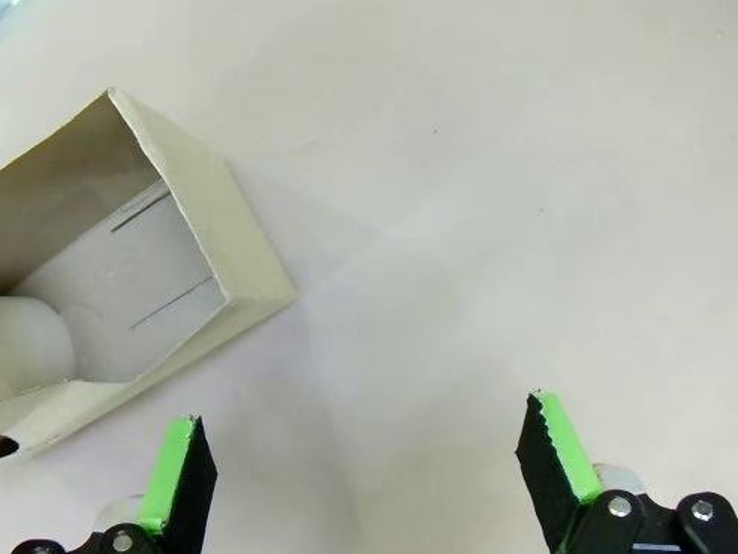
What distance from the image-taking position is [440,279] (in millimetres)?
235

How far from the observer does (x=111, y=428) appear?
242 mm

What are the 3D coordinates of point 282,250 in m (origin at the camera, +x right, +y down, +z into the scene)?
(-0.039, -0.012, 0.242)

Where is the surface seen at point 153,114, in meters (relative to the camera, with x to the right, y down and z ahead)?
(-0.074, -0.056, 0.171)

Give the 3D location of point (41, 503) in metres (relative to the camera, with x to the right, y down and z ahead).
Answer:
(-0.179, 0.125, 0.243)

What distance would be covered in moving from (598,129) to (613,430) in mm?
138

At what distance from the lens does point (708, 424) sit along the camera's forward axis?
22.0cm

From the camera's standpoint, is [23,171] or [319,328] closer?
[23,171]

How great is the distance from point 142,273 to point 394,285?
4.73 inches

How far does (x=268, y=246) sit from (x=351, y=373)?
67mm

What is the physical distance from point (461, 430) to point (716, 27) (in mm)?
253

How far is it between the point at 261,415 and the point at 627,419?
0.552ft

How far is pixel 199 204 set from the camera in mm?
168

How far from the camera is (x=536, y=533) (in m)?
0.223

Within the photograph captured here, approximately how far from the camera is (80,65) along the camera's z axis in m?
0.259

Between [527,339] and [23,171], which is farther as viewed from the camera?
[527,339]

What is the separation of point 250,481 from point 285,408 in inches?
1.56

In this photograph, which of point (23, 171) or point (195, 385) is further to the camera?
point (195, 385)

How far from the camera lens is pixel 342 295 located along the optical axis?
0.238 meters

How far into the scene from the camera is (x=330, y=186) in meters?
0.242

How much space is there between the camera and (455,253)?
9.28 inches
